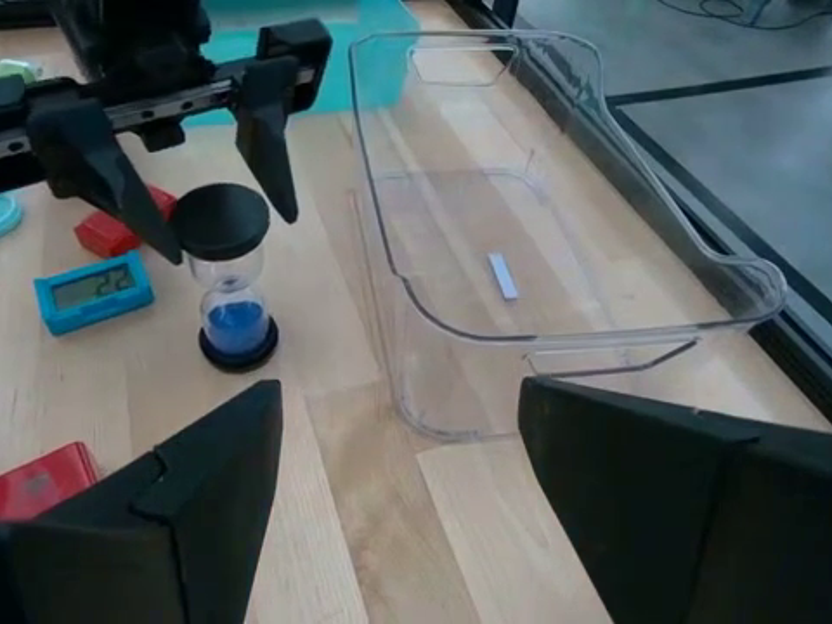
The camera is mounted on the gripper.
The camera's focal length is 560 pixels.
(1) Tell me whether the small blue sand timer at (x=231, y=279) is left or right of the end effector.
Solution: Left
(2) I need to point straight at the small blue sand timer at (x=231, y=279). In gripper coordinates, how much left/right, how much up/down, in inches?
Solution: 2.8 in left; 1.1 in down
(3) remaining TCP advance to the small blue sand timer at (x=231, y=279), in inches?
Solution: Roughly 6.4 in
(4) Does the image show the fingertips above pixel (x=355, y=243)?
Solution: No
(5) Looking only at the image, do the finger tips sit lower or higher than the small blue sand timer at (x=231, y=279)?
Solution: Lower
